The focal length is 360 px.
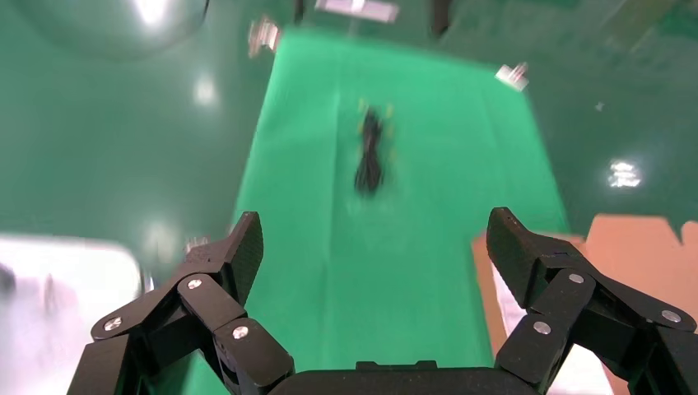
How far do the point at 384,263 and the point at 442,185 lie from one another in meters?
0.19

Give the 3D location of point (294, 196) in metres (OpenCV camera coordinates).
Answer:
(-0.088, -0.008, 0.557)

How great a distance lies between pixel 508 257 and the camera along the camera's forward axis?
13.2 centimetres

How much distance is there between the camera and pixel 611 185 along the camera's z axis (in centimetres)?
73.8

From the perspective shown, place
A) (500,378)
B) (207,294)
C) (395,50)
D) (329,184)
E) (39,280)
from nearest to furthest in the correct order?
(500,378) → (207,294) → (39,280) → (329,184) → (395,50)

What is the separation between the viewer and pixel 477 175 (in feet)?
2.19

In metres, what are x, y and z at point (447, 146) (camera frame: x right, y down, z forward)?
(0.183, -0.106, 0.686)

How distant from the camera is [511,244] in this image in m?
0.13

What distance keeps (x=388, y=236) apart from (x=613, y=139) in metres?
0.64

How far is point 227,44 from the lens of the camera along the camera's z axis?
692mm

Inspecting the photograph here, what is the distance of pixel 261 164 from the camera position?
0.57m

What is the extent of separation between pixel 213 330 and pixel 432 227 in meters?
0.53

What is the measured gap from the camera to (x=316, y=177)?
1.913ft

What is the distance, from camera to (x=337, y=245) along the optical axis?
0.53 meters

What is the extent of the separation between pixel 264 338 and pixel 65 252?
0.50 meters

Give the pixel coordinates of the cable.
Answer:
[370, 156]

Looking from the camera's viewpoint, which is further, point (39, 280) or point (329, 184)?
point (329, 184)

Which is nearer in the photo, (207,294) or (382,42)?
(207,294)
